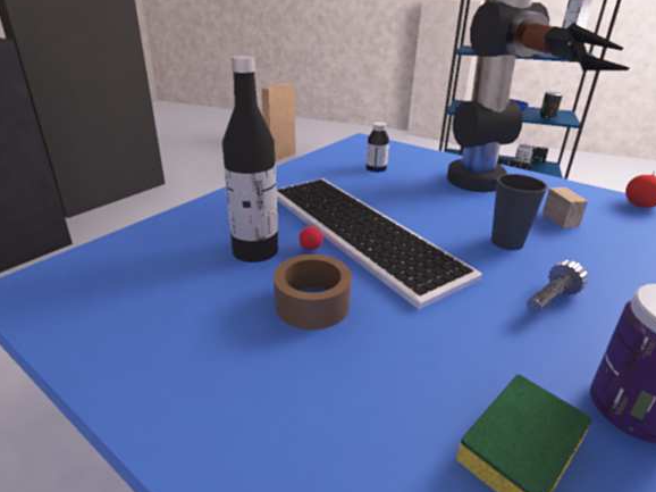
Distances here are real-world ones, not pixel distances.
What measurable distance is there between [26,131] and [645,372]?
200.8cm

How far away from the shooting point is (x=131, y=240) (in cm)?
73.8

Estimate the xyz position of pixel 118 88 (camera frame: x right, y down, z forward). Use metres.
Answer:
(-1.063, -0.801, 2.150)

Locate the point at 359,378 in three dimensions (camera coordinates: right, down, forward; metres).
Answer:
(0.034, 0.147, 0.494)

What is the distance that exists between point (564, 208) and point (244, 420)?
2.209 ft

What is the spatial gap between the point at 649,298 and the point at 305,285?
0.400 meters

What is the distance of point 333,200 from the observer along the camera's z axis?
852mm

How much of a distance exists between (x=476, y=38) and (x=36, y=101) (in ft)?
6.279

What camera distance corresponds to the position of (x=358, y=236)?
0.732 m

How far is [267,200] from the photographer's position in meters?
0.645

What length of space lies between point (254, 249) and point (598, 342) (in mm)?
482

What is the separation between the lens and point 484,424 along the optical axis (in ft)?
1.356

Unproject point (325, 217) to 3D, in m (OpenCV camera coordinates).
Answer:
(-0.006, -0.053, 0.789)

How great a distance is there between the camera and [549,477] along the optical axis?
1.220 ft

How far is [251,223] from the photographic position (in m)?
0.652

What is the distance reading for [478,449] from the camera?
1.286 feet

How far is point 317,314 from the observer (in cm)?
54.7

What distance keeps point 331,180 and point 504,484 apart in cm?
71.4
